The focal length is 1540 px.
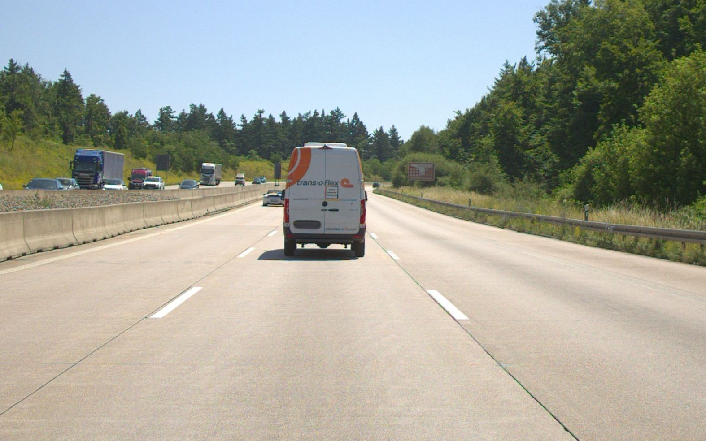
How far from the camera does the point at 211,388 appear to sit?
39.2 ft

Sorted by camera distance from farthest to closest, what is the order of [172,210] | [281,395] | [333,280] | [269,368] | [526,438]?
[172,210], [333,280], [269,368], [281,395], [526,438]

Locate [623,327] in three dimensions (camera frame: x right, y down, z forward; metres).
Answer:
(3.13, 1.23, 17.77)

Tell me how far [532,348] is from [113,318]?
18.5 ft

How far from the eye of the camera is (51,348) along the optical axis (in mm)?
14839

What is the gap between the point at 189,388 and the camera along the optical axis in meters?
11.9

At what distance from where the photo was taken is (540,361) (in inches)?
559

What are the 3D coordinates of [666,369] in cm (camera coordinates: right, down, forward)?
(276, 131, 1351)

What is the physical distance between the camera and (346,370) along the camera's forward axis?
43.2 feet

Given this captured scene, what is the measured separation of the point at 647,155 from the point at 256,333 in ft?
173

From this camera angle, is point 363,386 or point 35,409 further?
point 363,386

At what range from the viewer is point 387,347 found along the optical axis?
15207 millimetres

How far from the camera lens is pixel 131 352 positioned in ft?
47.8

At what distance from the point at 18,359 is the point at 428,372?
149 inches

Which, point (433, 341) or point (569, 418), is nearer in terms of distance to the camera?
point (569, 418)

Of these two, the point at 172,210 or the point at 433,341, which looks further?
the point at 172,210

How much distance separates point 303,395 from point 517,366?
2801mm

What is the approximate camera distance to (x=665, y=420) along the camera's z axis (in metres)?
10.5

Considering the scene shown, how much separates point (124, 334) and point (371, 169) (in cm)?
1863

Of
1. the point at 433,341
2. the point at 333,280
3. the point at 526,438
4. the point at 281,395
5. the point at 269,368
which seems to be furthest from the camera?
the point at 333,280

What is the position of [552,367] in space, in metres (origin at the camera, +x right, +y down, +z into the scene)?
(1.76, 1.29, 13.56)

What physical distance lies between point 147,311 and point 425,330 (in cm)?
407

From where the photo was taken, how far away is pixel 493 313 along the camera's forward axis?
19645 millimetres
